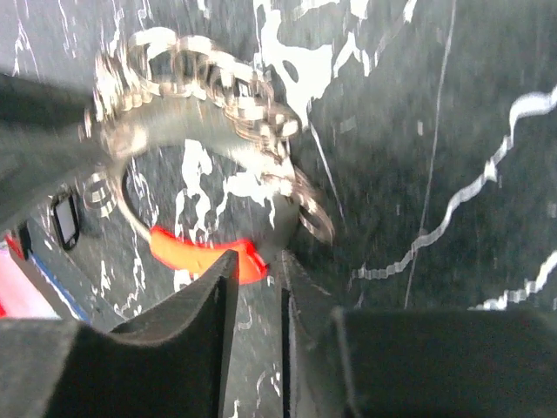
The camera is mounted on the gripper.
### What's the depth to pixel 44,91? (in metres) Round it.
0.17 m.

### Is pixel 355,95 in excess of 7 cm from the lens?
Yep.

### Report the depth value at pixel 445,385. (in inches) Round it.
1 in.

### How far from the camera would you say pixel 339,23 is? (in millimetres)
105 mm.

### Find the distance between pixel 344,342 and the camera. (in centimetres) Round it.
4 cm.

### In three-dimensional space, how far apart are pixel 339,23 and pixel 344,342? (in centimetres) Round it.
9 cm.

